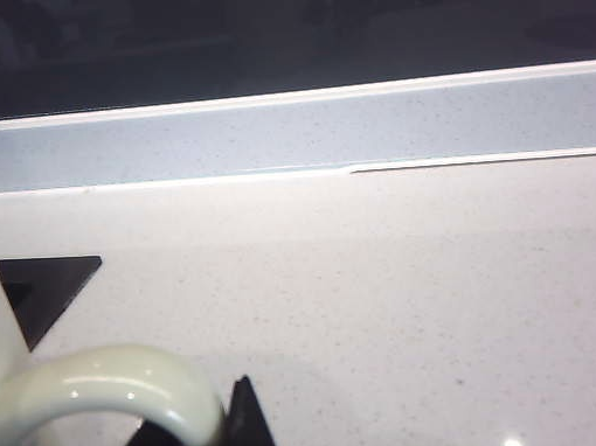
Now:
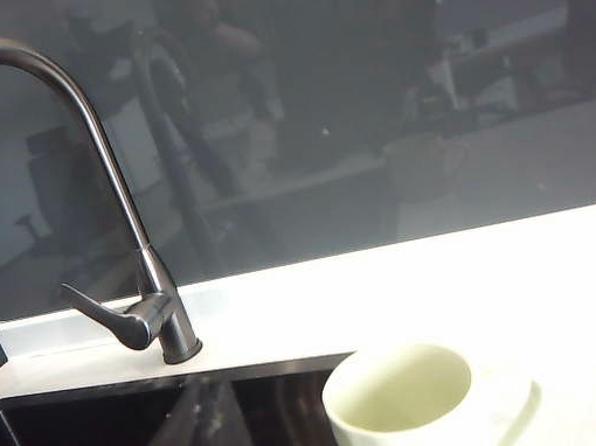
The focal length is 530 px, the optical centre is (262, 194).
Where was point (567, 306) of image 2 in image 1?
[389, 223]
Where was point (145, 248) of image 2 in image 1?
out of view
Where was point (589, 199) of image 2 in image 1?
[460, 71]
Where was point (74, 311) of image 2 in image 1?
out of view
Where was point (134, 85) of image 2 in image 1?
out of view
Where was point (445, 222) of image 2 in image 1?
[251, 83]
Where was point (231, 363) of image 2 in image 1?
out of view
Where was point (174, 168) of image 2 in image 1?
out of view
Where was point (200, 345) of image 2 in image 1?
out of view
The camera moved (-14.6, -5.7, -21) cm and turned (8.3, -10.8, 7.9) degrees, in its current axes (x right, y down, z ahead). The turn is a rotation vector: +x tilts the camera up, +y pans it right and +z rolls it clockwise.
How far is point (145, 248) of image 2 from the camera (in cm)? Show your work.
In image 1: out of view, so can't triangulate
Depth by eye ≈ 60.5 cm
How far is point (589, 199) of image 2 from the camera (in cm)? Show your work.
In image 1: (460, 71)
Lens distortion: small
Without the rotation = (460, 71) rotated by (-8.3, 10.8, -7.9) degrees = (561, 108)
Shift in y = 108 - 199 = -91 px
Pixels from centre = 108 - 194 = -86 px
Depth = (focal length × move down - pixels from centre × move ahead) / shift = (530 × (-5.7) - (-86) × (-21)) / (-91) = (-3021 - 1806) / (-91) = -4827 / (-91) = 53.0 cm
